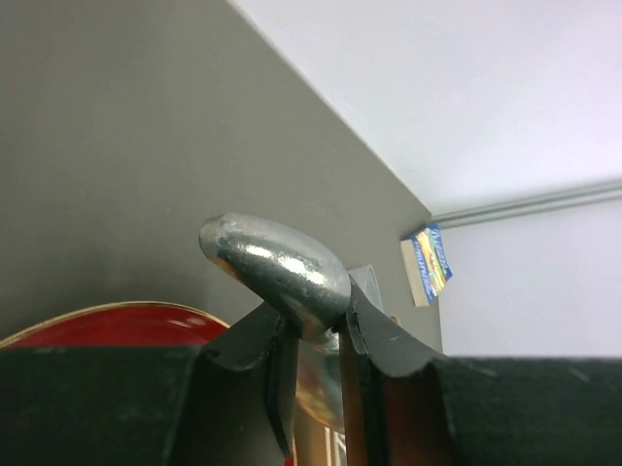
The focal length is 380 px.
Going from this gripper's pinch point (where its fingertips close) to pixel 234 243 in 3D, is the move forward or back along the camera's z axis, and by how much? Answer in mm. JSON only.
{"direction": "back", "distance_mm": 66}

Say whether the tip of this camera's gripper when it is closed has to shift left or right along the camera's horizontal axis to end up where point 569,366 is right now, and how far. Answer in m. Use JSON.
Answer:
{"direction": "right", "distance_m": 0.021}

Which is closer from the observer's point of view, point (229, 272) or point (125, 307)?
point (229, 272)

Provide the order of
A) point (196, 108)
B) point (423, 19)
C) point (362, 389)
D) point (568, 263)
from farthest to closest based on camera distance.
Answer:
point (568, 263) > point (423, 19) > point (196, 108) > point (362, 389)

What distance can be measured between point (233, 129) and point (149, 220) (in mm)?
139

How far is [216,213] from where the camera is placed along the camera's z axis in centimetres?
33.7

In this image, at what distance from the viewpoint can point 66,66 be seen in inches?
9.66

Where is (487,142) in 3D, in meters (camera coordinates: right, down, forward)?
(0.296, -0.158, 0.651)

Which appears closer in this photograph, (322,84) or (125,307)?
(125,307)

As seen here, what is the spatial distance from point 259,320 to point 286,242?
0.022 metres

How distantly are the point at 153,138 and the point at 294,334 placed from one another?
24.3 cm

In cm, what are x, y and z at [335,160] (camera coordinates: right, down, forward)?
(2.9, -10.6, 55.0)

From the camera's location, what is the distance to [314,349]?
13.0 centimetres

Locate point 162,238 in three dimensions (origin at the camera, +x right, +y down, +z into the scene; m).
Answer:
(-0.116, 0.004, 0.287)

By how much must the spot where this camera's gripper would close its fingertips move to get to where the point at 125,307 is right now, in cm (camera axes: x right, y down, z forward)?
(-11.7, 2.6, 8.1)

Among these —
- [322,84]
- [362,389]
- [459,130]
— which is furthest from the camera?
[459,130]

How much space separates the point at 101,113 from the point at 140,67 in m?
0.057

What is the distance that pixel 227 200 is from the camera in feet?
1.153

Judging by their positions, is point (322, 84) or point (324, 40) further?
point (322, 84)

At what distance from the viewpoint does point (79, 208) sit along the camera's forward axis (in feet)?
0.782

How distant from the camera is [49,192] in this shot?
225 millimetres

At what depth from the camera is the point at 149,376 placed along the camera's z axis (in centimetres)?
3.3

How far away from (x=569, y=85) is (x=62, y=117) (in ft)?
1.943

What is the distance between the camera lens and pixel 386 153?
2.280 ft

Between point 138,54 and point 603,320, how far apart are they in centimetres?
86.2

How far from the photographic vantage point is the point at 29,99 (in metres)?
0.224

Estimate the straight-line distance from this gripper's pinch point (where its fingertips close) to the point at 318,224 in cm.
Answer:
33.3
